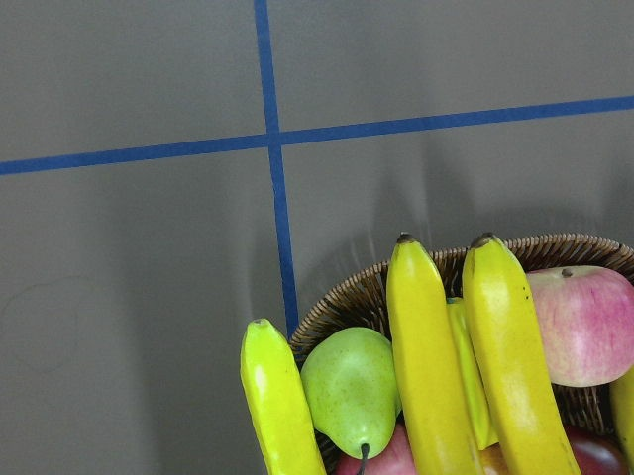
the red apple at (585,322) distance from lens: 267 mm
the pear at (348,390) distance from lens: 279 mm
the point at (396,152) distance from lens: 352 mm
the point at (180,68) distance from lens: 349 mm
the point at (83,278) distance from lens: 356 mm
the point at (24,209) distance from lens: 354 mm
